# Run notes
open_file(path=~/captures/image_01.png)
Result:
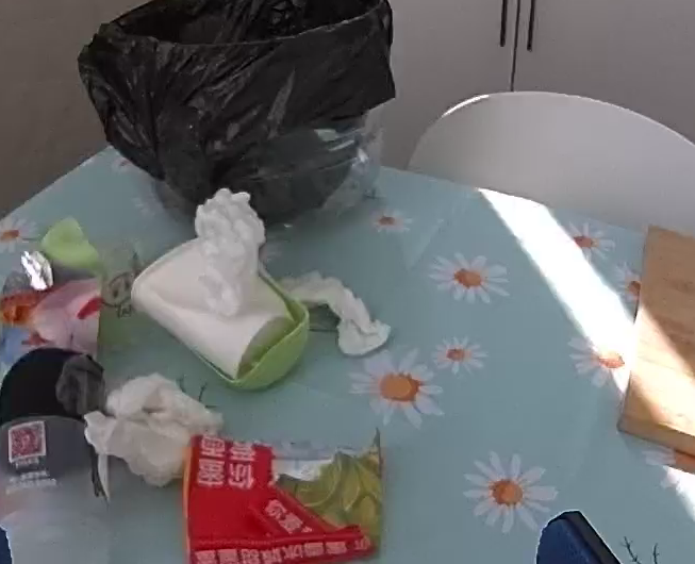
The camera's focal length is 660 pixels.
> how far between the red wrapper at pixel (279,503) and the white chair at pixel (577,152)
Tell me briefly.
About 50.4 cm, straight-line.
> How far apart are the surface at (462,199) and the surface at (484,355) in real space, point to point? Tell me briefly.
Roughly 21.5 cm.
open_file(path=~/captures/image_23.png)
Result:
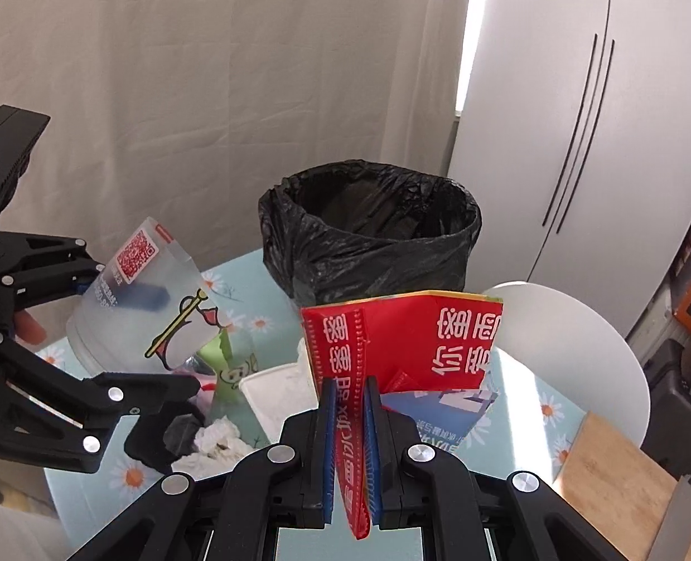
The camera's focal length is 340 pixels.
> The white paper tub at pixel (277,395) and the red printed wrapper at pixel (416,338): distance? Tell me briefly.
roughly 21.2 cm
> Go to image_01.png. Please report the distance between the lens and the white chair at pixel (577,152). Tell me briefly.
Around 66.4 cm.
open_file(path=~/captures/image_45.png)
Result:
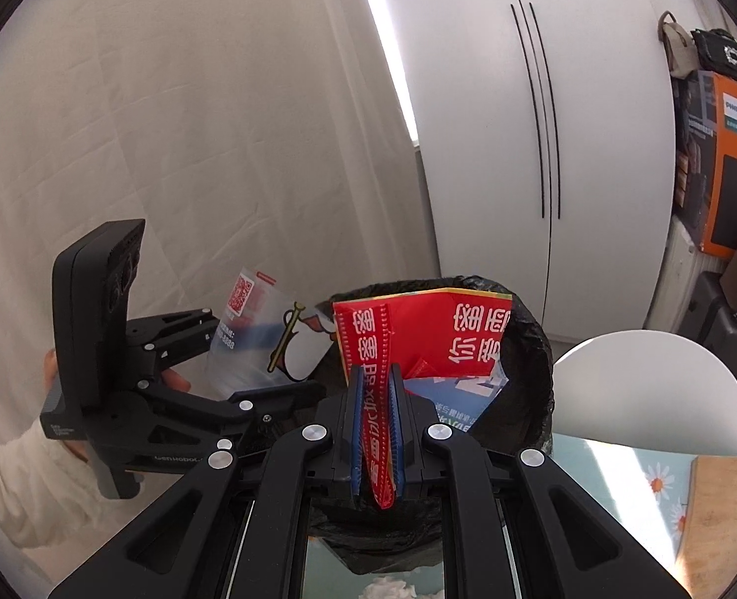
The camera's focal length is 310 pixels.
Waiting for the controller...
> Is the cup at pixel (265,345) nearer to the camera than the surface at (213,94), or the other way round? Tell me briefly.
The cup at pixel (265,345) is nearer the lens.
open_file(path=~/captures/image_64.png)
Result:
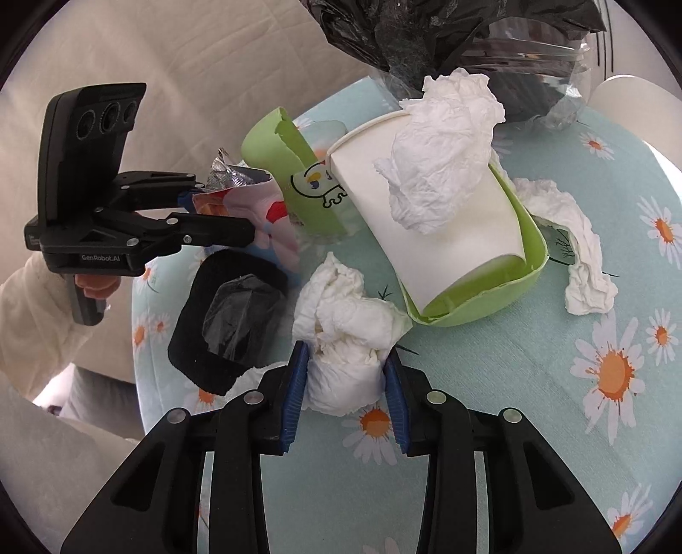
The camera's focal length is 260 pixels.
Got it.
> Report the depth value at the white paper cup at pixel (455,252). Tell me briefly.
That's 8.1 cm.
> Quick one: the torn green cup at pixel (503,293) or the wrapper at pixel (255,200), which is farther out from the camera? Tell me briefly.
The wrapper sits farther back.
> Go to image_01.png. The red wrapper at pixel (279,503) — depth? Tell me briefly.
It's about 33.6 cm away.
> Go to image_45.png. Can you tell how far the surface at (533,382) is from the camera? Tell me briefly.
About 18.6 cm.
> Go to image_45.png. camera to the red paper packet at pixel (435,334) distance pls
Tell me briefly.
13.5 cm from the camera.
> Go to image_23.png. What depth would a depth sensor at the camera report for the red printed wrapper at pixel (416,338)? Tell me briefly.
Maybe 13.1 cm.
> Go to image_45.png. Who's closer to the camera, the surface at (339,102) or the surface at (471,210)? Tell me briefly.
Closer: the surface at (339,102)
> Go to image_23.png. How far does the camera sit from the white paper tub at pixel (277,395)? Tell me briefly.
I'd estimate 30.3 cm.
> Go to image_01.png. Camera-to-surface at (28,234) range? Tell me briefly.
Close to 57.7 cm.
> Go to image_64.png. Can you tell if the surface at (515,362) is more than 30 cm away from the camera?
no
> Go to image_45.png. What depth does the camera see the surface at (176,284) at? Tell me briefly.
Its depth is about 46.8 cm.
